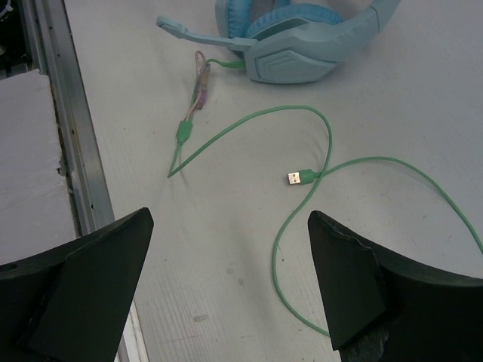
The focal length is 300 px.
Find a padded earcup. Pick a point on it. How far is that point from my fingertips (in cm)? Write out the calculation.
Where the fingertips would meet: at (229, 218), depth ≈ 14.9 cm
Padded earcup: at (309, 14), depth ≈ 30.0 cm
Forward = object depth − fingertip depth = 30.0 − 14.9 = 15.1 cm
Right of the fingertips ≈ 7.6 cm
Down from the fingertips ≈ -19.2 cm
Total distance = √(forward² + right² + down²) = √(15.1² + 7.6² + (-19.2)²) = 25.6 cm
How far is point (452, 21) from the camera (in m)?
0.400
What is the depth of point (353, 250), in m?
0.096
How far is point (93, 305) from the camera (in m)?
0.092
